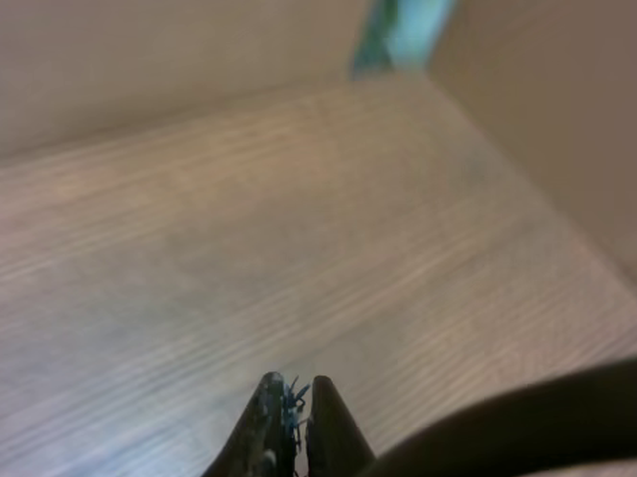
**Find the distance between the spot at 265,118 and the camera.**
29.4 cm

**What's the distance to the spot at 130,365 from the camera position?**
19.5 cm

**How far is the spot at 60,100 from me, looking through this camera?**
22.7 cm

